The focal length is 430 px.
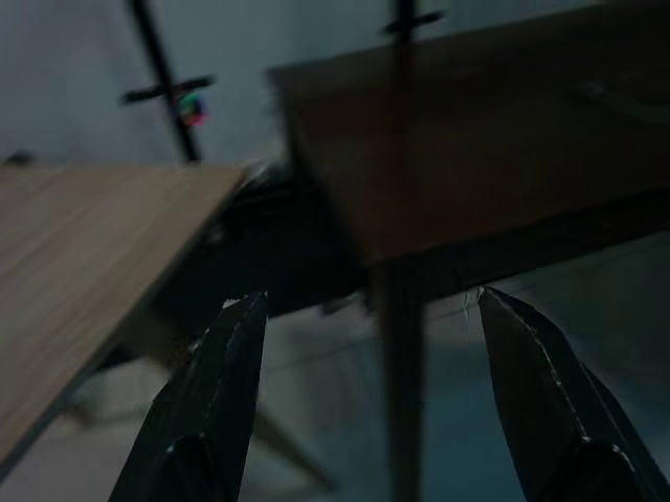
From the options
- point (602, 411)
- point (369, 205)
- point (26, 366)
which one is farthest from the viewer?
point (369, 205)

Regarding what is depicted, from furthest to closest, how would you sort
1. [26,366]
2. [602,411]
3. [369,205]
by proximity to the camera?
[369,205]
[26,366]
[602,411]

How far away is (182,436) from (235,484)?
0.076ft

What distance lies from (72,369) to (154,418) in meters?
0.292

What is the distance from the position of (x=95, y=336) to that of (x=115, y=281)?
0.225ft

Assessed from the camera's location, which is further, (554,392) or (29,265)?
(29,265)

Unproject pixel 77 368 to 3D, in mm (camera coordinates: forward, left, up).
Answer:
(308, 185, -90)

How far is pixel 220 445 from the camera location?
0.074 metres

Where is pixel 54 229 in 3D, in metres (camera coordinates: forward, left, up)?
(0.498, 0.326, 0.017)

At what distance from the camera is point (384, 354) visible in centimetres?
45.4

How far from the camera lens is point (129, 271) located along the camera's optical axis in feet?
1.305

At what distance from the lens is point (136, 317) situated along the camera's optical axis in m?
0.358

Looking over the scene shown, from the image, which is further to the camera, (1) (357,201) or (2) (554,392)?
(1) (357,201)

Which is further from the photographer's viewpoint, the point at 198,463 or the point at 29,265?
the point at 29,265

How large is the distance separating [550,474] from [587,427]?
0.52 inches

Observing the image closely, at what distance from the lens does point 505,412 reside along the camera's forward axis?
9.3 centimetres

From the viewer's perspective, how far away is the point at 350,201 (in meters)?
0.421

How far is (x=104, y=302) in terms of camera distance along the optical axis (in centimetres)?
36.5

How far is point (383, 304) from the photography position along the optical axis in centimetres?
39.5

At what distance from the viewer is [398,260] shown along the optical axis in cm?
35.8

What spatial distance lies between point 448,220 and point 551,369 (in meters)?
0.309

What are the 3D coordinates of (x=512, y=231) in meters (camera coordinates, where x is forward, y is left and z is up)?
(0.359, -0.148, 0.011)

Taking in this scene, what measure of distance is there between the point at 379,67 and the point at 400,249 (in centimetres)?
59.2
